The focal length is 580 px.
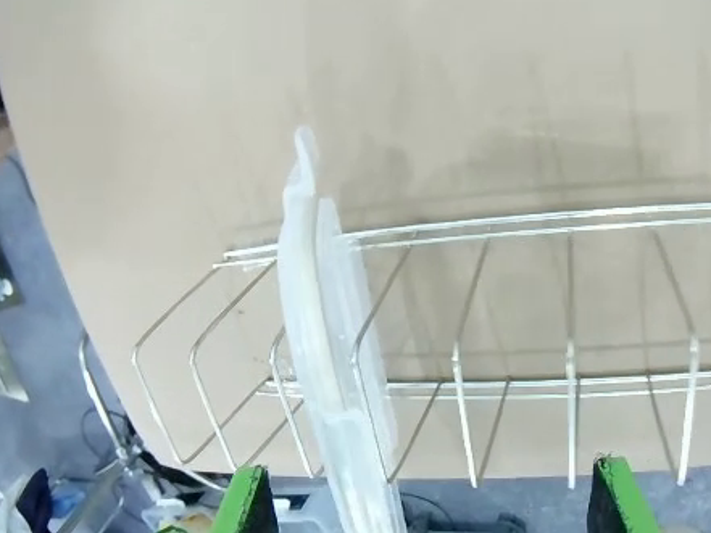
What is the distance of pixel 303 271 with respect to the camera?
0.14m

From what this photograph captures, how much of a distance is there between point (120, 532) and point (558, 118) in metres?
2.52

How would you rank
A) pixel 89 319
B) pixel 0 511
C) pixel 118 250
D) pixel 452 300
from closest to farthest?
pixel 452 300, pixel 118 250, pixel 89 319, pixel 0 511

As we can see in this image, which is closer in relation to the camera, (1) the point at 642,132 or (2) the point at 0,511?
(1) the point at 642,132

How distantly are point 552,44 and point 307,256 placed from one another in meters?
0.16

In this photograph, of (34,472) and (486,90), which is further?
(34,472)

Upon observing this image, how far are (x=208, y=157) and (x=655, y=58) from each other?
22.7 cm

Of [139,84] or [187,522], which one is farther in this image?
[187,522]

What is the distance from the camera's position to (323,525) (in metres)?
1.63

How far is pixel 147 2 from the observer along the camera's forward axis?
28.1 cm

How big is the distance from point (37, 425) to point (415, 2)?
2.43 m

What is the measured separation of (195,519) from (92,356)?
2.015ft

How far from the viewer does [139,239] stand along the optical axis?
1.143 feet

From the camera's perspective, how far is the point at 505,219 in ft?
0.88

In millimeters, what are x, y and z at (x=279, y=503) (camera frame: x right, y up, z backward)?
(-244, -720, -1683)

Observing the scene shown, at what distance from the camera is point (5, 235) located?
1.70m

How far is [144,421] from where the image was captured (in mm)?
425

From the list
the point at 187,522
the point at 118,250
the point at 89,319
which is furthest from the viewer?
the point at 187,522

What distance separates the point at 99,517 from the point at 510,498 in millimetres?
1609

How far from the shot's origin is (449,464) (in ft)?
1.11

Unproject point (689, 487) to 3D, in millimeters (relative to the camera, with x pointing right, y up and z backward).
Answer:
(857, -565, -1258)

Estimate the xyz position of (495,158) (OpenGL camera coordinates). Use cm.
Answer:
(6.3, 5.0, -25.9)

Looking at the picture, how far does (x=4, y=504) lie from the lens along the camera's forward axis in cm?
199.6
